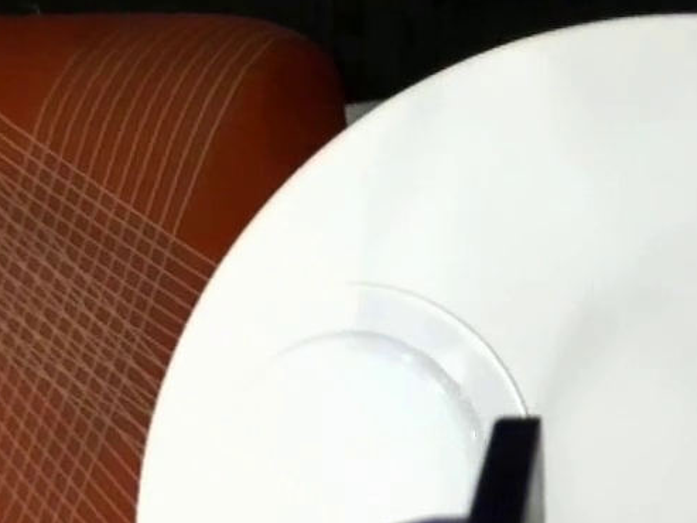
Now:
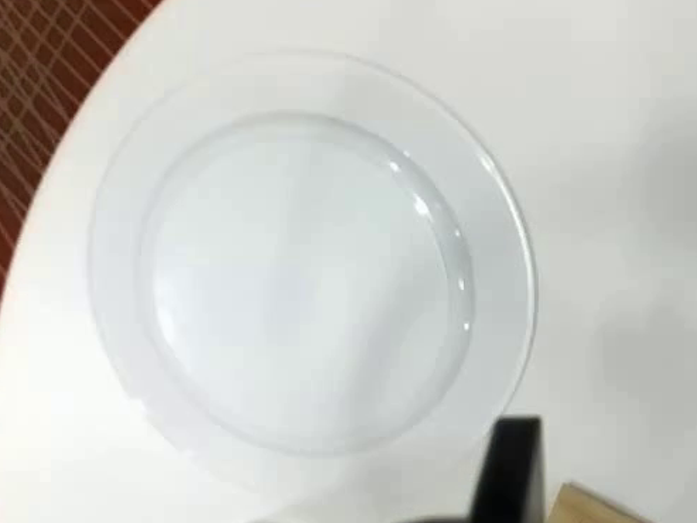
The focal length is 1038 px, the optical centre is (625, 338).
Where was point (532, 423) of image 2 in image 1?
on the gripper
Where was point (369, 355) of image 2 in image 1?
[417, 504]
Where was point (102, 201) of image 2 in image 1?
[198, 431]
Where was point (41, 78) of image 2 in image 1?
[137, 338]
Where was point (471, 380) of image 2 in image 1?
hidden
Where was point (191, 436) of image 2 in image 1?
out of view
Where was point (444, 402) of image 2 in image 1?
out of view
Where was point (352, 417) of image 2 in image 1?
out of view
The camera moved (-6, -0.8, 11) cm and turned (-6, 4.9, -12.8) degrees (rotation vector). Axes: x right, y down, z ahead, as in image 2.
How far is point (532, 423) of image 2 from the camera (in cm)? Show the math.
Same point in image 1: it moves with the camera, so can't triangulate
Estimated depth ≈ 15.1 cm
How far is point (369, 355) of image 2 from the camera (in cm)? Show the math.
Same point in image 1: (417, 504)
Lens distortion: small
With the camera's turn undone = (417, 504) rotated by (6, -4.9, 12.8) degrees = (306, 337)
Shift in x = 306 − 369 = -63 px
Pixels from centre = 306 − 625 = -319 px
Depth = (focal length × move right − pixels from centre × move ahead) ÷ shift = (1038 × (-6) − (-319) × 11) ÷ (-63) = (-6228 − (-3509)) ÷ (-63) = -2719 ÷ (-63) = 43.2 cm
